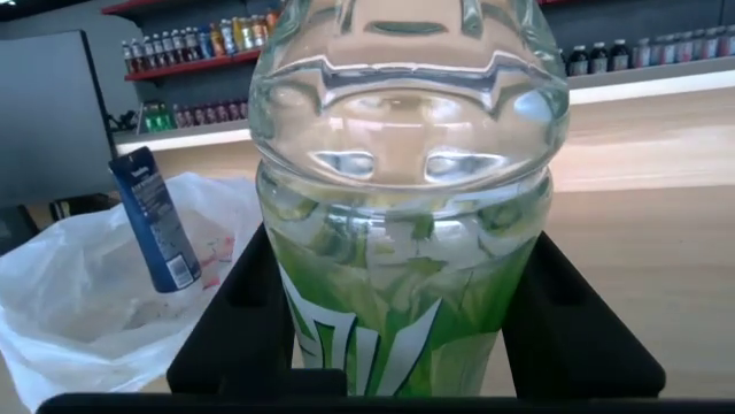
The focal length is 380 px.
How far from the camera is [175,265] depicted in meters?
0.457

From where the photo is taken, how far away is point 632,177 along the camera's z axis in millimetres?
547

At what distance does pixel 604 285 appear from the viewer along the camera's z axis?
0.399 meters

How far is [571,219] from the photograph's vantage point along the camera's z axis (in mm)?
550

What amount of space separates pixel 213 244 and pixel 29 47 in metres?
0.500

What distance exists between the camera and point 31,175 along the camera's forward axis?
2.325 ft

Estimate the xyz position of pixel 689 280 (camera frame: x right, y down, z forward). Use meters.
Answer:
(0.341, 0.077, 0.390)

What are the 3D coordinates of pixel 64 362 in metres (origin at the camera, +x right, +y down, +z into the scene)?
(-0.243, 0.127, 0.304)

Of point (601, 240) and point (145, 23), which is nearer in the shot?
point (601, 240)

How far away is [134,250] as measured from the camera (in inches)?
19.14

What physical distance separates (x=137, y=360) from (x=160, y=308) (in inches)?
6.80

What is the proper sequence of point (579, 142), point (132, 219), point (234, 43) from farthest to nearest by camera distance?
point (234, 43) > point (579, 142) > point (132, 219)

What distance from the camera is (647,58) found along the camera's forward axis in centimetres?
161.7

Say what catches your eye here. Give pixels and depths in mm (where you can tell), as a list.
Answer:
- bag (102, 299): 446 mm
- bottle (408, 230)

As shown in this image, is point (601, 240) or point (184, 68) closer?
point (601, 240)

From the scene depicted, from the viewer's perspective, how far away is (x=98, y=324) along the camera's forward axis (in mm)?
431

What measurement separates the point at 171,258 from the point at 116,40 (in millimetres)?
2436

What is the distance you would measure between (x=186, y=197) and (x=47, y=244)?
0.170m
